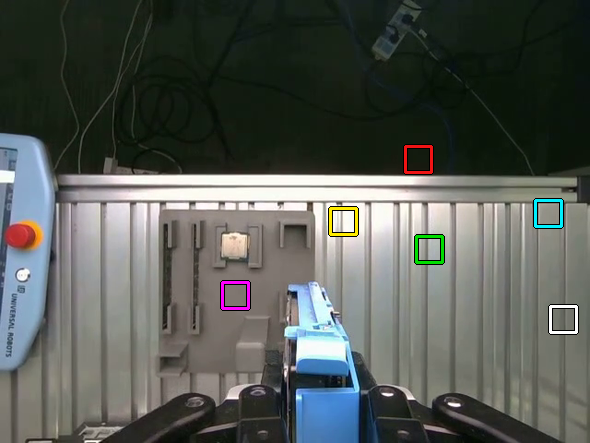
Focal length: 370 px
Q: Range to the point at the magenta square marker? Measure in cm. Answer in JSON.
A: {"answer_cm": 48.7}
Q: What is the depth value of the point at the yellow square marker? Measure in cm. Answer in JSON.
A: {"answer_cm": 50.2}
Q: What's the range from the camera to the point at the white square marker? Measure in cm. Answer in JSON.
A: {"answer_cm": 51.6}
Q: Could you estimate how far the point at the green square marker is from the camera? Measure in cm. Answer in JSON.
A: {"answer_cm": 50.7}
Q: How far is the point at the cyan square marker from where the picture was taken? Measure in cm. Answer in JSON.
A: {"answer_cm": 51.5}
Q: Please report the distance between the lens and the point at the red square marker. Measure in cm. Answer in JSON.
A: {"answer_cm": 136.6}
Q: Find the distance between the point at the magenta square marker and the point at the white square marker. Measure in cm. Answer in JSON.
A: {"answer_cm": 46.7}
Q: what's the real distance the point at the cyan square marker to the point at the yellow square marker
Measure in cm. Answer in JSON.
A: {"answer_cm": 29.7}
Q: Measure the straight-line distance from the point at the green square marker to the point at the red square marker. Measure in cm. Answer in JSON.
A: {"answer_cm": 94.6}
